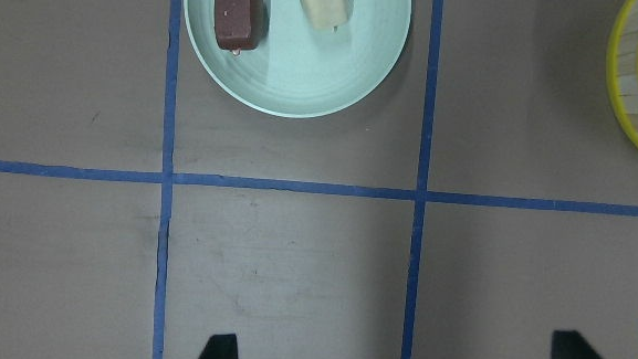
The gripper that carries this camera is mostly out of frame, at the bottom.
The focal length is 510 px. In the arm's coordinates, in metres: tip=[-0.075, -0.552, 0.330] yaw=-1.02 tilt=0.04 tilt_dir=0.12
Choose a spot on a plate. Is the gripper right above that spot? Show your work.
Plate: pixel (293, 81)
Spot straight below the gripper: (358, 197)
Error right in the image ≈ -0.060 m
Error up in the image ≈ 0.111 m
Image right, in the arm's axes = (cos(yaw), sin(yaw)) = (cos(-1.02), sin(-1.02)) = (0.523, -0.852)
Image up, in the arm's axes = (-sin(yaw), cos(yaw)) = (0.852, 0.523)
Move = error right * image right + error up * image up = -0.060 * (0.523, -0.852) + 0.111 * (0.852, 0.523) = (0.063, 0.109) m
Target = tip + move = (-0.075, -0.552) + (0.063, 0.109) = (-0.012, -0.443) m
Length of the move = sqrt(0.063^2 + 0.109^2) = 0.126 m
Lined up (within 0.02 m)? 0.126 >= 0.02, so no
